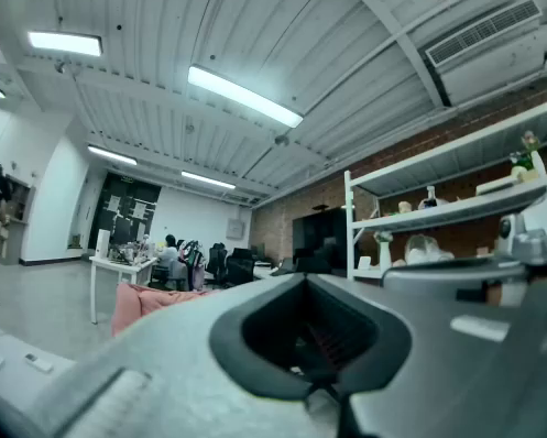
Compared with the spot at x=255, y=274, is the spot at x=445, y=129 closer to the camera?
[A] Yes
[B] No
A
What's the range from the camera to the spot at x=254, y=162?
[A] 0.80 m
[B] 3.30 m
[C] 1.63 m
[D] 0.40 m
B
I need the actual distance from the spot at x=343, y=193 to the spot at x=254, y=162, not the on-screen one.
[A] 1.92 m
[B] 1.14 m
A
